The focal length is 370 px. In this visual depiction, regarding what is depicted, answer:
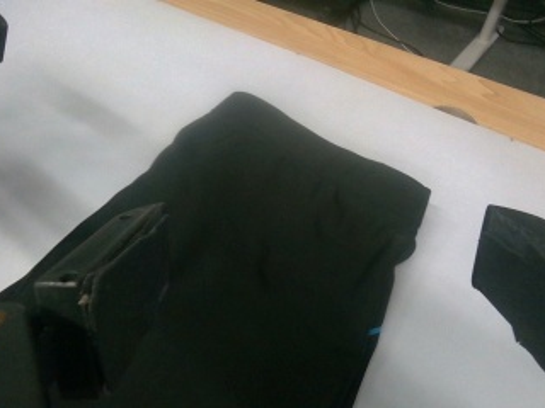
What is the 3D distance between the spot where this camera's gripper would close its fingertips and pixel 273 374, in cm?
10.2

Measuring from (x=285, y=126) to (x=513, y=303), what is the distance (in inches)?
8.12

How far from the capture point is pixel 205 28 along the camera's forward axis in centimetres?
38.9

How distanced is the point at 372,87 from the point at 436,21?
1564 millimetres

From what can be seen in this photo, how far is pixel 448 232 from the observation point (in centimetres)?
22.8

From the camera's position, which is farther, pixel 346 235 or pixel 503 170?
pixel 503 170

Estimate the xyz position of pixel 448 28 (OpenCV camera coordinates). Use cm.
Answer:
(75.1, -75.1, 154.2)

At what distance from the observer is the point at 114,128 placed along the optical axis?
0.977 ft

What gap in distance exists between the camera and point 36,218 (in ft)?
0.810

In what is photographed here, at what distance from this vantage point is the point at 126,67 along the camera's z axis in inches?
13.73

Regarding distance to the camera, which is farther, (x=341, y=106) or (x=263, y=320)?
(x=341, y=106)

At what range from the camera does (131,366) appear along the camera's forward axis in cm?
18.4

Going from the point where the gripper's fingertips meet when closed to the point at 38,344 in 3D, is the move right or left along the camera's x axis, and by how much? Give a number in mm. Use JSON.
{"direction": "left", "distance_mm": 48}

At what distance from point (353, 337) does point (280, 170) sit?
4.57 inches

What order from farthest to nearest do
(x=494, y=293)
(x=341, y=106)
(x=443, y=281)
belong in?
(x=341, y=106)
(x=443, y=281)
(x=494, y=293)

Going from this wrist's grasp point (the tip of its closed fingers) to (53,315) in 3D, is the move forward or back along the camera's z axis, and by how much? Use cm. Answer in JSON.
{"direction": "back", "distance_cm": 5.3}

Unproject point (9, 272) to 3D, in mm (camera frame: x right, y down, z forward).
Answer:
(-155, 41, 222)

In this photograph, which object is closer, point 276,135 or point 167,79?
point 276,135

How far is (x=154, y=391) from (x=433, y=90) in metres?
0.337

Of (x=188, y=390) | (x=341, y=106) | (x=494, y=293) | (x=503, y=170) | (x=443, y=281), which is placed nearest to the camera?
(x=494, y=293)

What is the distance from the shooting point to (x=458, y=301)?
0.653ft

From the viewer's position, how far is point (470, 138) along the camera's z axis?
280 millimetres

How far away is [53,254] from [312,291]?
0.155 metres

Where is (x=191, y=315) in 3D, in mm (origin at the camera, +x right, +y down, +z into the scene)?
(-43, 59, 198)

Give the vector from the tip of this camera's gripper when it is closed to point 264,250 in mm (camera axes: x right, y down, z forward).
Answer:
(-17, 21, 105)

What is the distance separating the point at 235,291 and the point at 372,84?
22.5cm

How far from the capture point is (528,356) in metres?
0.180
